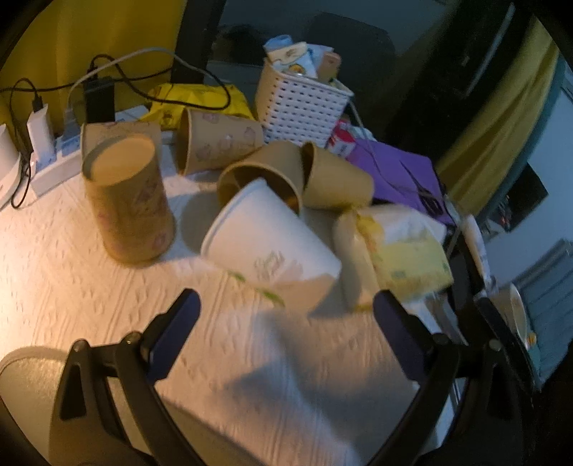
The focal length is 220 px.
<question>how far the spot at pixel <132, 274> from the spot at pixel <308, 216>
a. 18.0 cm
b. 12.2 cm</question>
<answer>a</answer>
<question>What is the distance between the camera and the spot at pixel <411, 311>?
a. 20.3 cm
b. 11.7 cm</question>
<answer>a</answer>
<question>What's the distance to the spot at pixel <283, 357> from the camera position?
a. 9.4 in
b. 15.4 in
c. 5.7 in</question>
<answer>c</answer>
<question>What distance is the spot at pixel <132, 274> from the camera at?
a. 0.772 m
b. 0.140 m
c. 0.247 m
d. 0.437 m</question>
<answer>b</answer>
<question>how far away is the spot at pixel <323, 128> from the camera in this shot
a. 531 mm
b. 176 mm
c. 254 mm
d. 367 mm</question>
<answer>c</answer>
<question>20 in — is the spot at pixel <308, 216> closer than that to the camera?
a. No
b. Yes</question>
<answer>b</answer>
